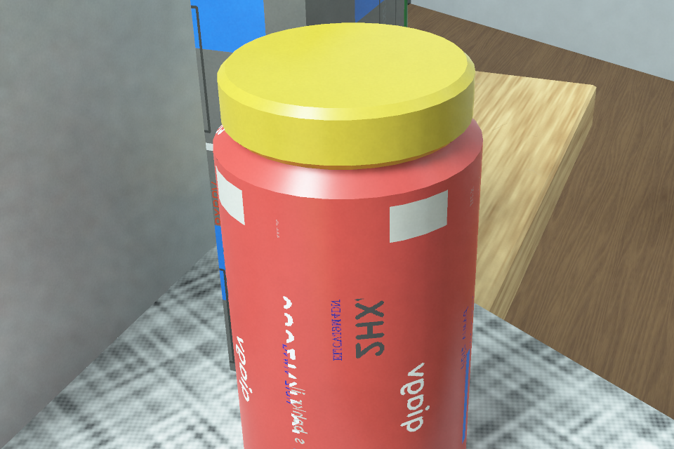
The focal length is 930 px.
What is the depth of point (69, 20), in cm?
30.8
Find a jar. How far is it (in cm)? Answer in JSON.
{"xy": [350, 236], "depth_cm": 21.4}
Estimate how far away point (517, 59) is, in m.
3.017
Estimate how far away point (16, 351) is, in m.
0.313
